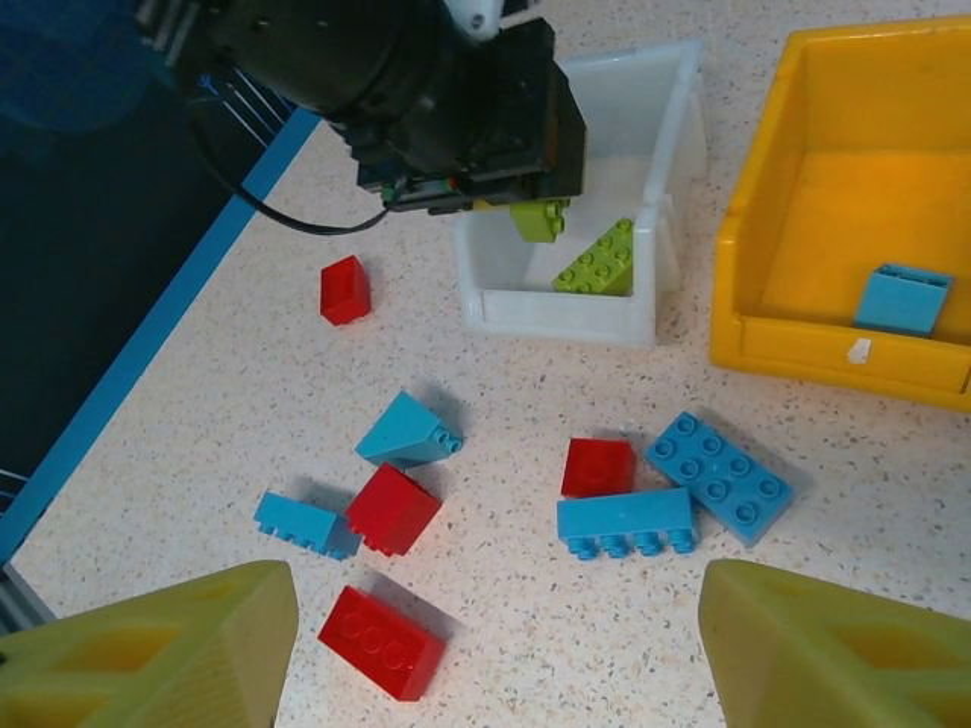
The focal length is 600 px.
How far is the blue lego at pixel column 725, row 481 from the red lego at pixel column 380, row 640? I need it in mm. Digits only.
193

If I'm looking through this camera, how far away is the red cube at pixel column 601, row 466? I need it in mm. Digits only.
304

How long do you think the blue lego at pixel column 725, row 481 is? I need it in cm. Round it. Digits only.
6

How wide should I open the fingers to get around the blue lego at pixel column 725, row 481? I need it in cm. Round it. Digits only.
3

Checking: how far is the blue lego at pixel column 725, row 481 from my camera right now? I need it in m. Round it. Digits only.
0.28

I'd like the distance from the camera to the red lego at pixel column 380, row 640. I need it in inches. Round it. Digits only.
12

